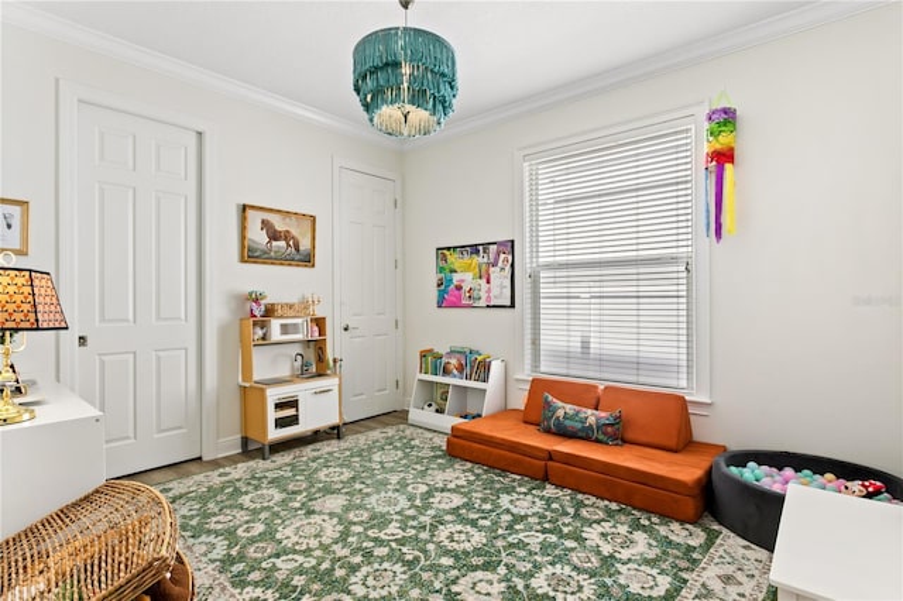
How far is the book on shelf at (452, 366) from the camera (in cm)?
428.5
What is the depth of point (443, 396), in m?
4.480
